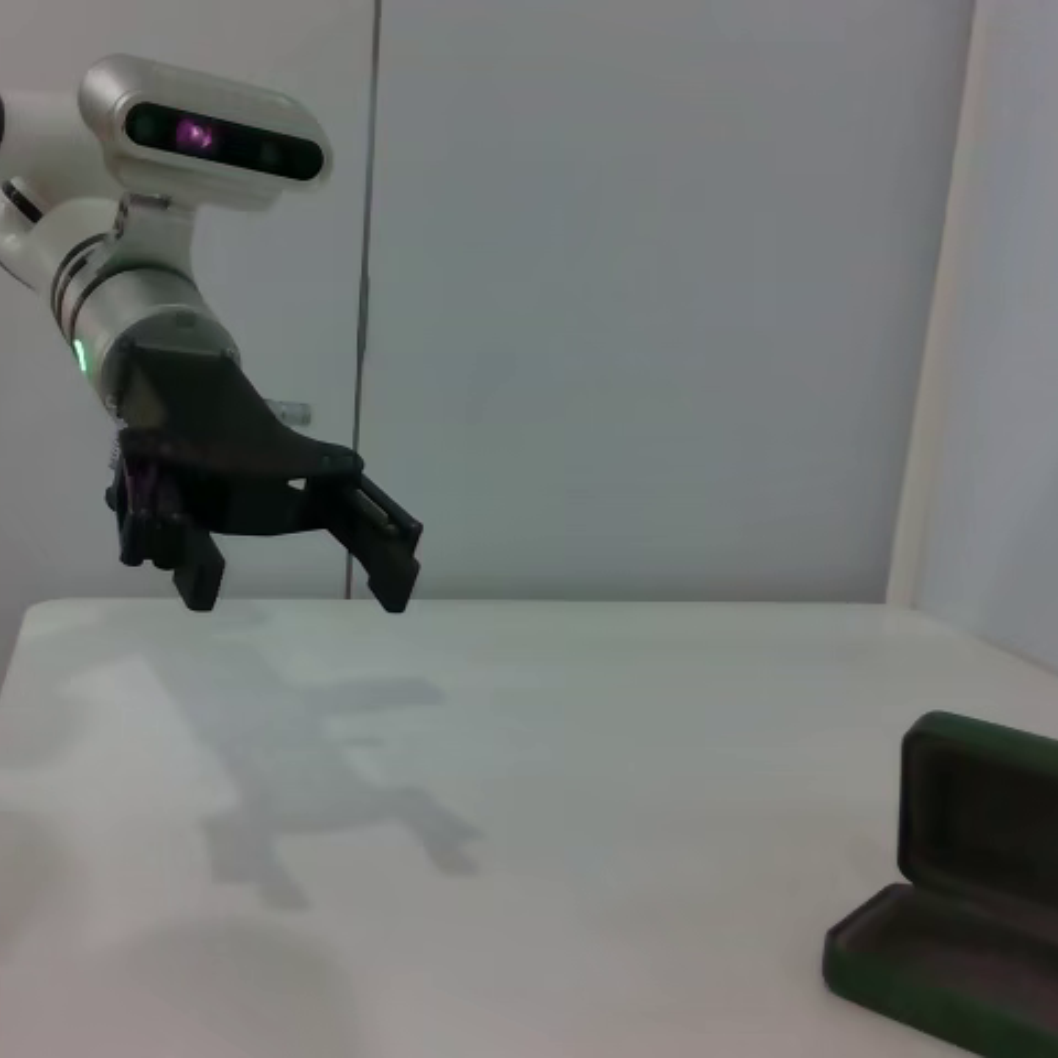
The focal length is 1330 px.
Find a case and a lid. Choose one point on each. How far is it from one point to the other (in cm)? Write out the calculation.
Case: at (999, 953), depth ~ 44.3 cm
Lid: at (1008, 814), depth ~ 45.9 cm
Difference across the image ~ 4.3 cm
Depth difference = 45.9 - 44.3 = 1.6 cm
Straight-line distance = sqrt(difference across the image**2 + depth difference**2) = sqrt(4.3**2 + 1.6**2) = 4.6 cm
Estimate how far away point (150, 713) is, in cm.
62.3
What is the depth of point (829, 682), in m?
0.759
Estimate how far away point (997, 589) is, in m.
0.832
